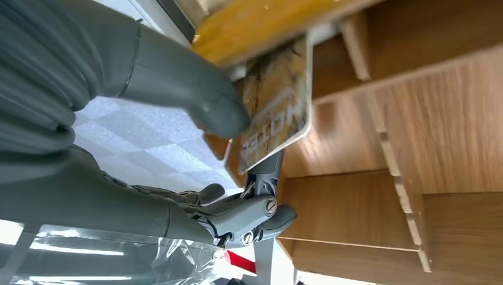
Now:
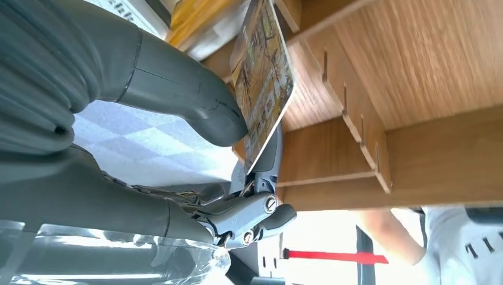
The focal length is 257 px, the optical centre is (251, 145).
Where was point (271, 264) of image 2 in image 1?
out of view
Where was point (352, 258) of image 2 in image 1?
out of view
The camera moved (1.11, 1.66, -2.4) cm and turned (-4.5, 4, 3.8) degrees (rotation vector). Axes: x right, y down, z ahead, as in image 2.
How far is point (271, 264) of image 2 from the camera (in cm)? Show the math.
In image 1: out of view, so can't triangulate
Depth by eye ≈ 117.7 cm
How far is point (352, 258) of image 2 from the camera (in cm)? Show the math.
In image 1: out of view, so can't triangulate
Depth by eye ≈ 127.7 cm
